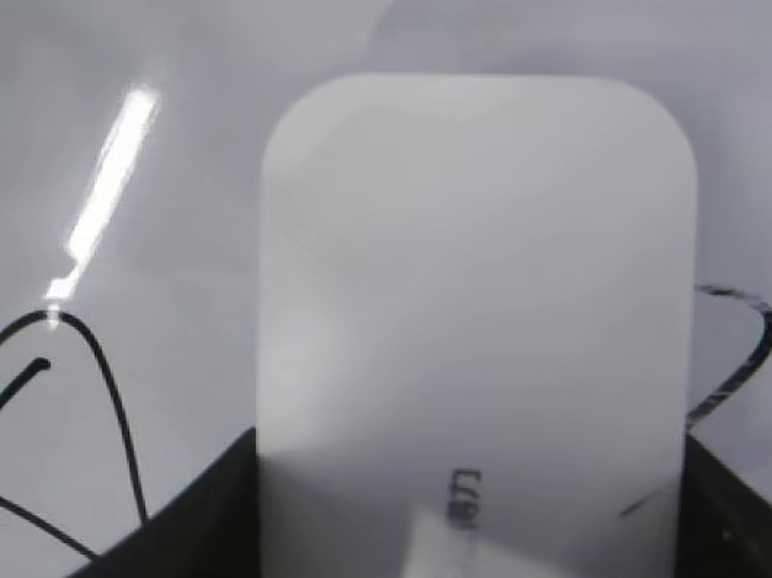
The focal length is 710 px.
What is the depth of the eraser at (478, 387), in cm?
10.6
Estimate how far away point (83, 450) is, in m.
0.140
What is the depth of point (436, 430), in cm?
10.8
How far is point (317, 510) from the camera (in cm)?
10.9
